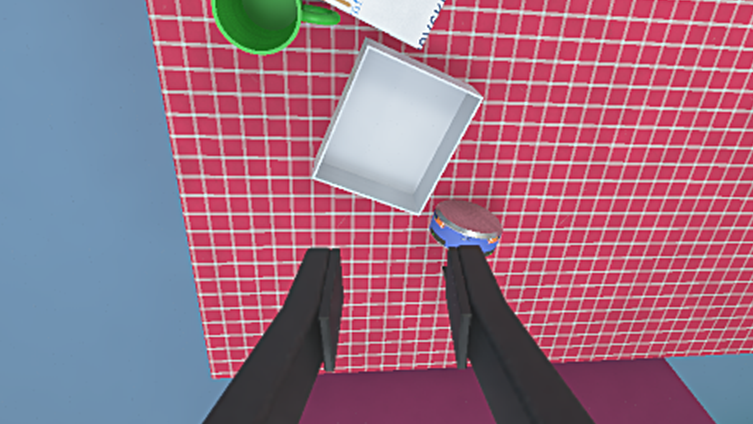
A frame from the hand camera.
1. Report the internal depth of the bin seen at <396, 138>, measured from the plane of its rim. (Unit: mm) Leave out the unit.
46
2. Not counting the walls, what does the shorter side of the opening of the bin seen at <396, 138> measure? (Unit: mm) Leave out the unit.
127
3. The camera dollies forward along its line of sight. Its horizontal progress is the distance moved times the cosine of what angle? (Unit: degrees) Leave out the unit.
59
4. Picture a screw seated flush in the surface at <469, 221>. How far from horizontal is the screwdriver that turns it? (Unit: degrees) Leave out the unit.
0
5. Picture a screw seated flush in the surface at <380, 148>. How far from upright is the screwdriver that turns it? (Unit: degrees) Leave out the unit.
0
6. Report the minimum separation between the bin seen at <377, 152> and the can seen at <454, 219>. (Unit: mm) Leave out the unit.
19
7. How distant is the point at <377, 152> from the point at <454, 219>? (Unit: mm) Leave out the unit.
121
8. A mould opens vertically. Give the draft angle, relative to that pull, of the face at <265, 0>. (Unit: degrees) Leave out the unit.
90
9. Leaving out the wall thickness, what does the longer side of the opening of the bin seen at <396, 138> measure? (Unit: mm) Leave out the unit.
150
